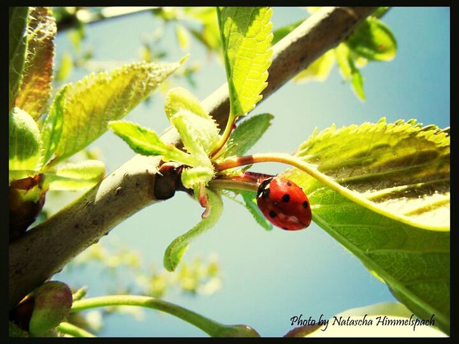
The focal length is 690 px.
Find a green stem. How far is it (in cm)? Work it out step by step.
Position in the image: (322, 179)
Endpoints: (226, 158), (448, 229)
Span in pixels = sqrt((448 - 226)^2 + (229 - 158)^2) = 233 px
Actual span: about 2.5 cm
Depth = focal length * actual span / span in pixels = 690 * 2.5 / 233 = 7.4 cm
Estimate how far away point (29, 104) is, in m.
0.08
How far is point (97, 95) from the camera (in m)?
0.08
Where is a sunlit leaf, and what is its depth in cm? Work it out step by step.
Position in the image: (386, 205)
Endpoints: (346, 127), (447, 329)
Span in pixels = sqrt((447 - 346)^2 + (329 - 127)^2) = 226 px
Actual span: about 2.4 cm
Depth = focal length * actual span / span in pixels = 690 * 2.4 / 226 = 7.3 cm
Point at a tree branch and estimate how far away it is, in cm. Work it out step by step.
Position in the image: (144, 170)
Endpoints: (11, 282), (373, 7)
Span in pixels = sqrt((373 - 11)^2 + (282 - 7)^2) = 455 px
Actual span: about 5.1 cm
Depth = focal length * actual span / span in pixels = 690 * 5.1 / 455 = 7.7 cm
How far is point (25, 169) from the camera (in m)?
0.08
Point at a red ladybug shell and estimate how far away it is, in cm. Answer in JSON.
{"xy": [284, 204], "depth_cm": 7.5}
